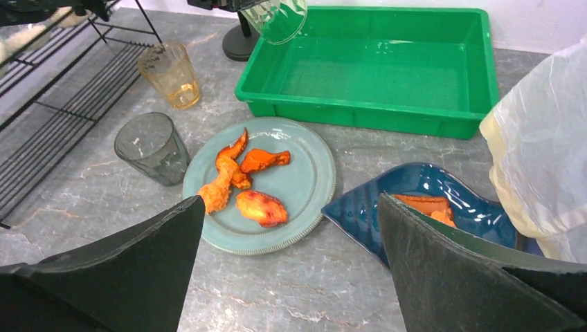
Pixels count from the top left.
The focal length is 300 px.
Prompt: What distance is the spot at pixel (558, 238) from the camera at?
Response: Close to 24 centimetres.

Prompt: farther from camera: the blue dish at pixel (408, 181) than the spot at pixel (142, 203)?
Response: Nope.

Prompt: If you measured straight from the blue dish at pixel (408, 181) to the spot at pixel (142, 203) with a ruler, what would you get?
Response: It's about 38 centimetres.

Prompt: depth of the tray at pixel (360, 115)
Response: I'd say 44 centimetres.

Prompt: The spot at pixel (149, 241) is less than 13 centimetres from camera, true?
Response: Yep.

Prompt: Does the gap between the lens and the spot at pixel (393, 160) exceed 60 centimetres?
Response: Nope.

